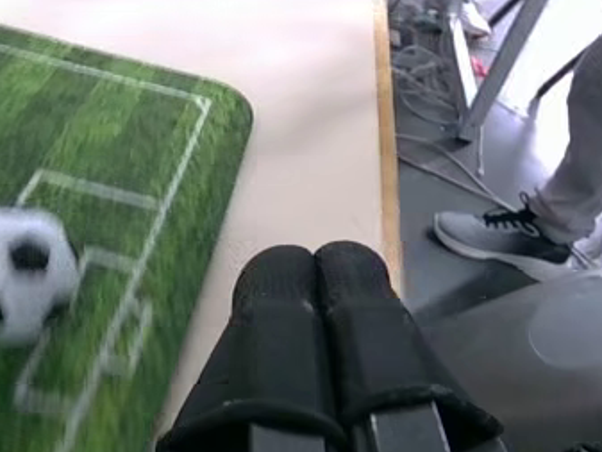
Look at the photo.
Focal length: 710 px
How far is the point at <552, 183> from the ball near <11, 272> (centimetres)? Roughly is fine.

131

distance from camera to the point at <576, 206> (centimetres)? Roughly is fine.

128

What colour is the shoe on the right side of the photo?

Grey with a white sole

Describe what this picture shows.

A black two-fingered gripper is above a pale table with a green mat printed like a soccer field and a soccer ball on the left, while a person's leg and shoe and some cables are visible on the floor to the right.

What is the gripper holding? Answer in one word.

Nothing

As seen in the photo, which lies farther from the camera: the point at <224, 367> or the ball near <11, 272>?

ball near <11, 272>

What's the range from the camera to the point at <434, 408> (centimetres)? Roughly is fine.

7

